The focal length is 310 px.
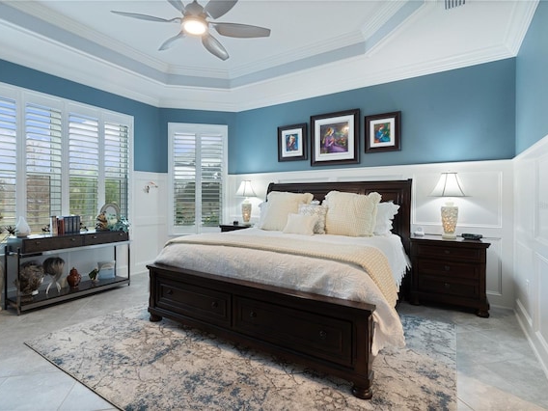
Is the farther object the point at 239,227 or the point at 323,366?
the point at 239,227

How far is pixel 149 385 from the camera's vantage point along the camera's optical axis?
1.98m

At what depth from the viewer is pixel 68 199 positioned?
406 cm

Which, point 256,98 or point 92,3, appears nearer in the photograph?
point 92,3

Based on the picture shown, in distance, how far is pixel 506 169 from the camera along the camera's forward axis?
11.7 ft

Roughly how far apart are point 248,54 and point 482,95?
9.70ft

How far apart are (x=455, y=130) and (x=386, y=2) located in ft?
5.59

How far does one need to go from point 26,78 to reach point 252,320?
3.90 m

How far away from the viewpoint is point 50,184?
3.87 m

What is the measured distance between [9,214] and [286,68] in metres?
3.94

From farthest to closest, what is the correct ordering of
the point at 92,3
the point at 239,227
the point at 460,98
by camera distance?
the point at 239,227 > the point at 460,98 > the point at 92,3

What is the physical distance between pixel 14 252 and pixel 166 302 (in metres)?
1.81

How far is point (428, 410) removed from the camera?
5.87 feet

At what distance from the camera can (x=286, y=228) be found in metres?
3.66

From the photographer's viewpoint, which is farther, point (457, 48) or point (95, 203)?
point (95, 203)

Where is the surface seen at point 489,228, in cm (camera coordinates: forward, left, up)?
(365, -248, -26)

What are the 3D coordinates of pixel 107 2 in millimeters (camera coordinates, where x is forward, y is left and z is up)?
(3098, 1697, 2068)

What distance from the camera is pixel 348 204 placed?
361 centimetres

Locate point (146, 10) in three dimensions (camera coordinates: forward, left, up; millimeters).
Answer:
(3249, 1363, 2078)

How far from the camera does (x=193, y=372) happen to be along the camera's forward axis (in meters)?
2.15

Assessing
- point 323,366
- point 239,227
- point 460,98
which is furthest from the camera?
point 239,227

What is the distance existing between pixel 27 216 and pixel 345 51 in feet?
14.4

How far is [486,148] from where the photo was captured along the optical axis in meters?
3.67
